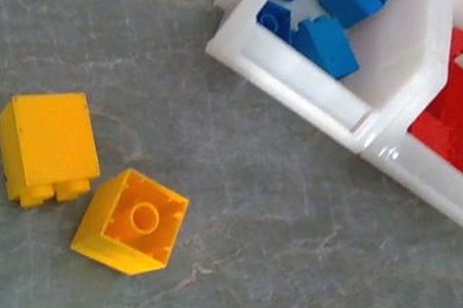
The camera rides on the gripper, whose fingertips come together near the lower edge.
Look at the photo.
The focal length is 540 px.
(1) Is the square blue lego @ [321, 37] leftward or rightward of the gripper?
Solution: Hmm, right.
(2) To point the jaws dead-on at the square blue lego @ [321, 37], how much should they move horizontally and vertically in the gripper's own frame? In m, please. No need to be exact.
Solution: Move the gripper 0.05 metres to the right and 0.04 metres down.
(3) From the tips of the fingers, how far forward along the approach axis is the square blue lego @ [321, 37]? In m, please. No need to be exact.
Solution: Approx. 0.26 metres.
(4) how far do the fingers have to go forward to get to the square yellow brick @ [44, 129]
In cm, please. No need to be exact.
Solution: 13 centimetres ahead.
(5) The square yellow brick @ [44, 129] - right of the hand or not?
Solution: no
